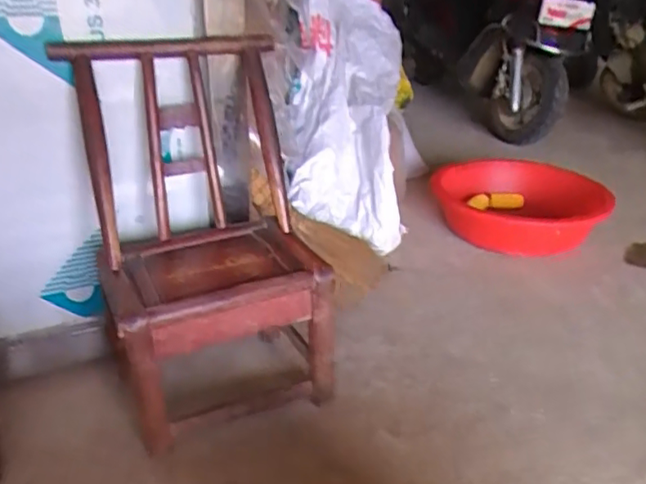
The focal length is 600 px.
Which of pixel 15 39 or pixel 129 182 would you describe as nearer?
pixel 15 39

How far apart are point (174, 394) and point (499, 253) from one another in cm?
97.6

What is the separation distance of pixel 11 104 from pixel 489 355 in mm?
1051

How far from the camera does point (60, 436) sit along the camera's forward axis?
1.065 metres

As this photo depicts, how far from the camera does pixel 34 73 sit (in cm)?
90.1

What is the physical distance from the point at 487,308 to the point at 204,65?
896mm

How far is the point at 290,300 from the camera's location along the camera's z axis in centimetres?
102.7

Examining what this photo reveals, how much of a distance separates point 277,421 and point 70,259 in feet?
1.549

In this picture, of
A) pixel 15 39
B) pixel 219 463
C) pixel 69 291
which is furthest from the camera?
pixel 69 291

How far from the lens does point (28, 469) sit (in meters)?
1.016

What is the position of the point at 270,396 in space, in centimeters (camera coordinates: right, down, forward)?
(-9.9, 28.9, 112.4)

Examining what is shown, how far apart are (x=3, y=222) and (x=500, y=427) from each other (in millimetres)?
976

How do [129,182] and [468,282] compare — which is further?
[468,282]

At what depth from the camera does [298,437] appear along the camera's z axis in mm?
1059

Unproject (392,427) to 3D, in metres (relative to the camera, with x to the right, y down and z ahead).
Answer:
(0.127, 0.340, 1.101)

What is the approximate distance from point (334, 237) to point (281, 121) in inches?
12.29

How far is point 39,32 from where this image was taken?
92.9cm

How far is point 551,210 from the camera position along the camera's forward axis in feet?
6.625

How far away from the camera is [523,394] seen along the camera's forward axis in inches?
48.61

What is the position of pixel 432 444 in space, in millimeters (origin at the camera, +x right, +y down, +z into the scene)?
(196, 363, 1076)

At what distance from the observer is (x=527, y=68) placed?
2.737 m

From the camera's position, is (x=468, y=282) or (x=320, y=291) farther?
(x=468, y=282)

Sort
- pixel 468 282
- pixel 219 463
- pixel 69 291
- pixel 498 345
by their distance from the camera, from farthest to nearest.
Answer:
pixel 468 282 → pixel 498 345 → pixel 69 291 → pixel 219 463
